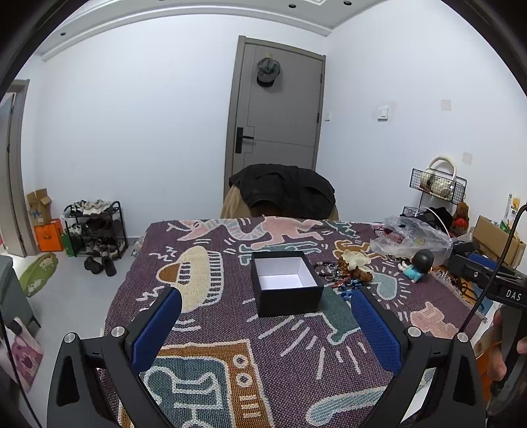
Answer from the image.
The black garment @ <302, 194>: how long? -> Roughly 48.8 cm
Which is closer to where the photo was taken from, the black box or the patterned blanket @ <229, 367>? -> The patterned blanket
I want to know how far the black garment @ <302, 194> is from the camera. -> Roughly 87.8 cm
